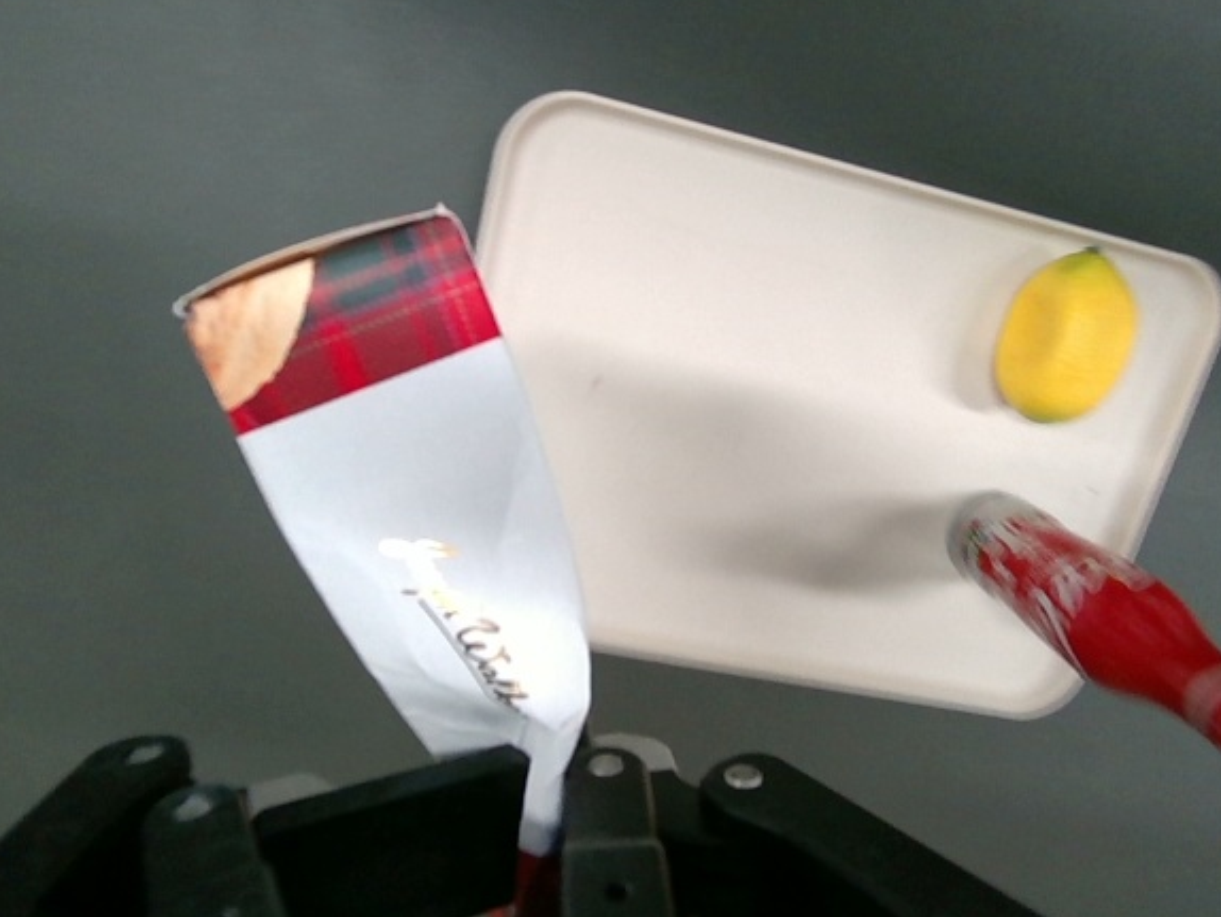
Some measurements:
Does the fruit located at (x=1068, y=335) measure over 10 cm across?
No
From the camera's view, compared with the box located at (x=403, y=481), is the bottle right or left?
Right
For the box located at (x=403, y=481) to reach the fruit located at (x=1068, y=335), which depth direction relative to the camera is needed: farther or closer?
Farther
